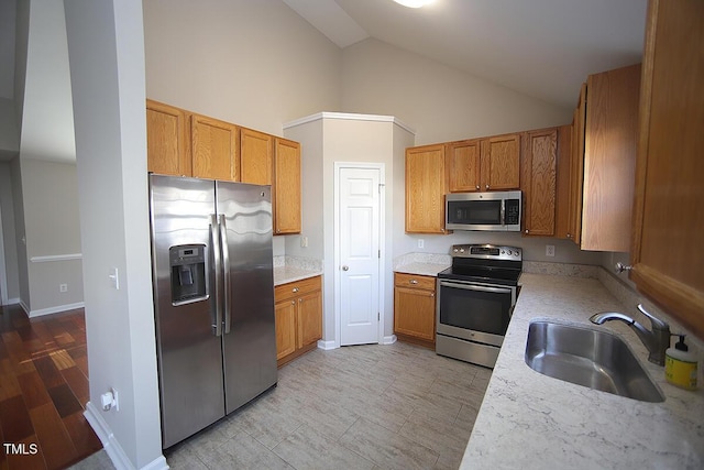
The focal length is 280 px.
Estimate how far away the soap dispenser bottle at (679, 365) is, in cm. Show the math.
Opposite edges: (682, 334), (681, 388)
Real size ≈ 18.3 cm
Size in pixels = √((682 − 681)² + (388 − 334)²) = 54 px
Distance from the camera = focal length × real size / size in pixels = 280 × 18.3 / 54 = 94.9 cm
